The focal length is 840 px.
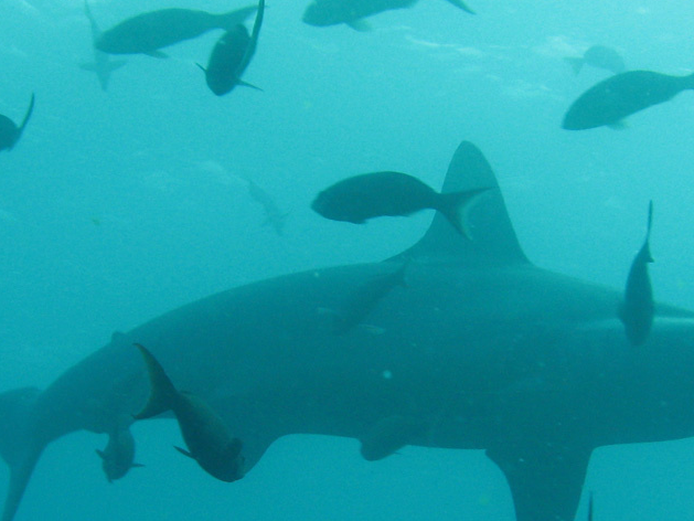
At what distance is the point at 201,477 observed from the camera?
45328 millimetres

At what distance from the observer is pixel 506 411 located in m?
5.78

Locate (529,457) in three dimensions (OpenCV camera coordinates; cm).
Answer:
(134, 146, 602)

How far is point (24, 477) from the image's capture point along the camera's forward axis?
7.45 m

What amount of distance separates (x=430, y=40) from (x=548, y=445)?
58.8 feet

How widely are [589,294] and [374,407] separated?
1.73 meters

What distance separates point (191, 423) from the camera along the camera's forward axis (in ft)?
11.6

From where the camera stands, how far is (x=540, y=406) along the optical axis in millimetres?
5688

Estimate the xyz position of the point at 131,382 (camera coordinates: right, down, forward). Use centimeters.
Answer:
(-155, 91, 641)

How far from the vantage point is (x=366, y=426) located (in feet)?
20.3

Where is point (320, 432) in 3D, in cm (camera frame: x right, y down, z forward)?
(-20, 136, 663)

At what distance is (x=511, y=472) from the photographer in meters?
6.17

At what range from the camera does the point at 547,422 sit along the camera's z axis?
5.78 m

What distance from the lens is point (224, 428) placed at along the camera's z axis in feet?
11.7
